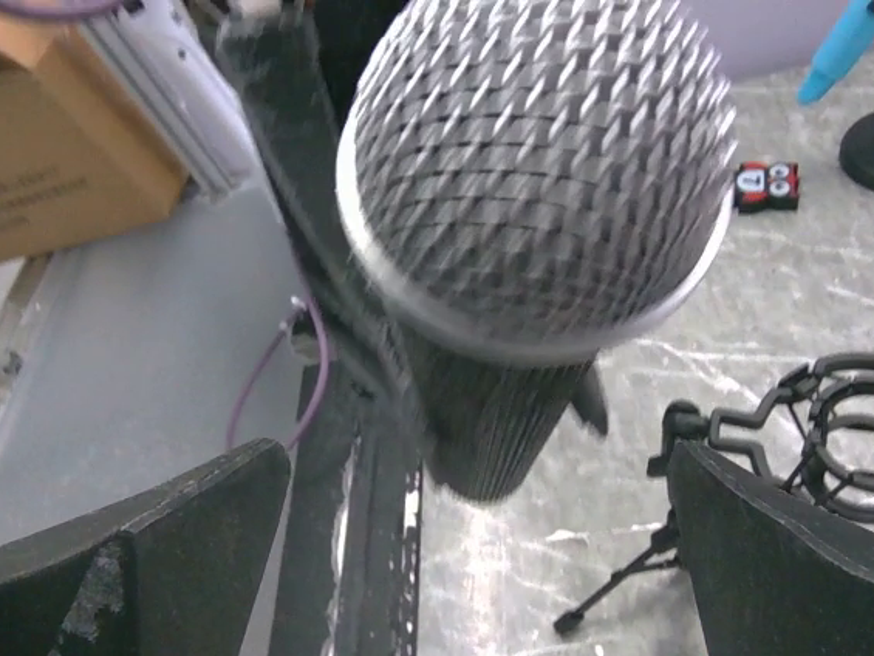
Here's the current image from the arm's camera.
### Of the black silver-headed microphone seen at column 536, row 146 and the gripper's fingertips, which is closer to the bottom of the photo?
the gripper's fingertips

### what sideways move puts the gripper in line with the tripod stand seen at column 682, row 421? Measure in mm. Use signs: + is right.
91

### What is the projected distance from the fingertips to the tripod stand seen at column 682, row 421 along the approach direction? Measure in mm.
102

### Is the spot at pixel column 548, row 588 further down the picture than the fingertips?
yes

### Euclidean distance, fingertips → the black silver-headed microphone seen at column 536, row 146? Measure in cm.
8.7

